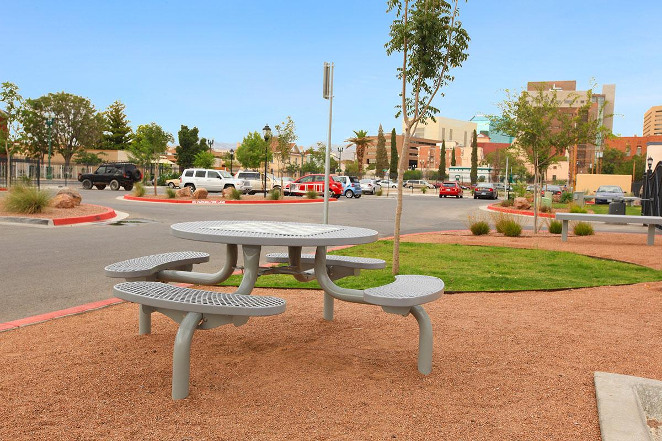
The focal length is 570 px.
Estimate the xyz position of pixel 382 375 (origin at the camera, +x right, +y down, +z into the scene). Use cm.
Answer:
(34, 102, 371)

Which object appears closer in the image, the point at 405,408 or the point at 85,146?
the point at 405,408

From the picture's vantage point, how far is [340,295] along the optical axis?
13.2ft

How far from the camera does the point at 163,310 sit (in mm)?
3377

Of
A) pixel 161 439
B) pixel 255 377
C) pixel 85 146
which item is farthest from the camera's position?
pixel 85 146

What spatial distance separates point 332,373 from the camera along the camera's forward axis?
370 cm

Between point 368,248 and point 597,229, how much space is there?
10.1 meters

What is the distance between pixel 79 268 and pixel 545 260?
7183 mm

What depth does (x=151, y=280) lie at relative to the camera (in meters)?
4.56

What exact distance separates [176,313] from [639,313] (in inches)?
179

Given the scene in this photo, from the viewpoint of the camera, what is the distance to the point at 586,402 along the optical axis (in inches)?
131

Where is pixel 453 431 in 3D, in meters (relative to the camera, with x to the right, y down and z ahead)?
(0.63, 1.08, 2.91)

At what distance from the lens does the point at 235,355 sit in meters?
4.04

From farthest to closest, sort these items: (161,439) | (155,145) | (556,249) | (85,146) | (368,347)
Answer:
(85,146) > (155,145) > (556,249) > (368,347) > (161,439)

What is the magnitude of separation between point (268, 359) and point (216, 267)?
4537 millimetres

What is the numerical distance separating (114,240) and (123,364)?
790cm

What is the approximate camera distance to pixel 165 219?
16547mm

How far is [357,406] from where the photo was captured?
3.19 metres

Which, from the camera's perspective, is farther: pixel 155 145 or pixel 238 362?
pixel 155 145

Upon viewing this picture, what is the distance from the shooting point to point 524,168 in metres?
71.1

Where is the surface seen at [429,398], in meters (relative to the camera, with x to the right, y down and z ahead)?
(0.58, 1.05, 3.36)

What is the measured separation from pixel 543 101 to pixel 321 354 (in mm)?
14371

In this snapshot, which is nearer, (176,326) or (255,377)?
(255,377)
